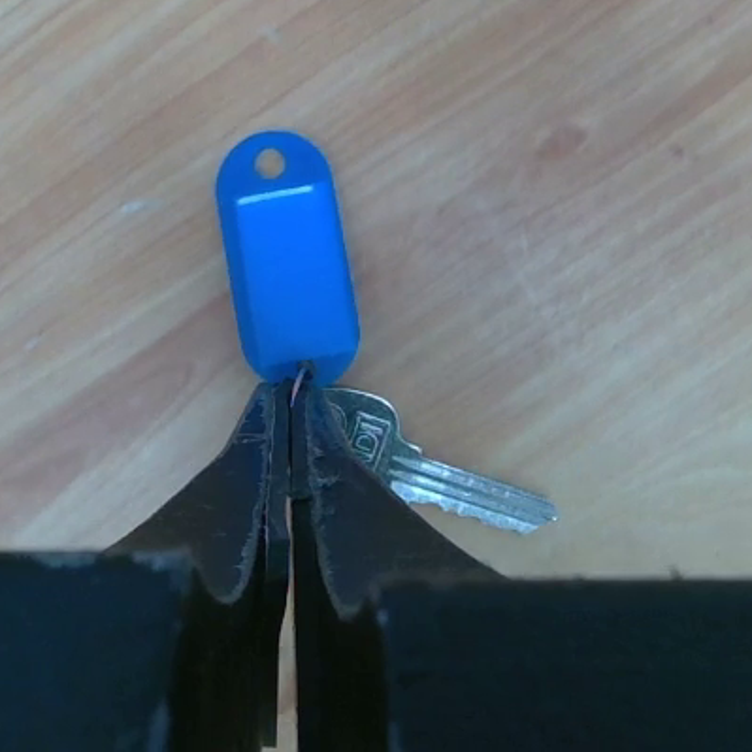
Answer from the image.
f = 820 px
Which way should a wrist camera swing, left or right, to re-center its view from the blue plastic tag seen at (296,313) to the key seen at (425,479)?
Right.

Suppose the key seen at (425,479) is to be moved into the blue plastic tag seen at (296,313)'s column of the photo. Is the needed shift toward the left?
Yes.

